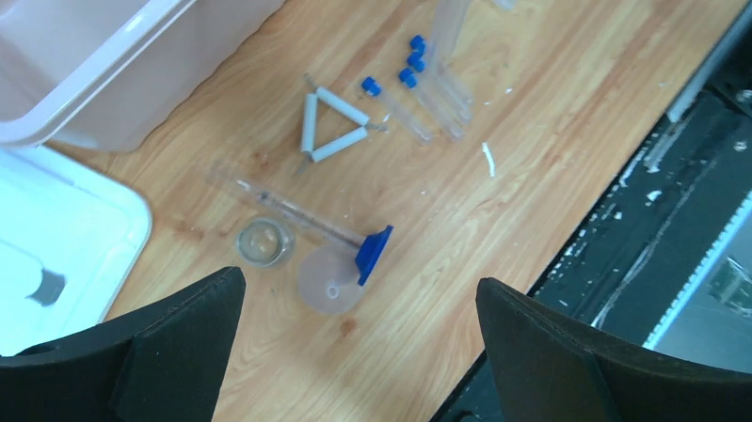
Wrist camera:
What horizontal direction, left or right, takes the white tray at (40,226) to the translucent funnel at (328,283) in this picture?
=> right
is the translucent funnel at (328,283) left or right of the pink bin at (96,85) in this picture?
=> right
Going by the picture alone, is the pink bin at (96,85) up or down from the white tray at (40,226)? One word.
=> up
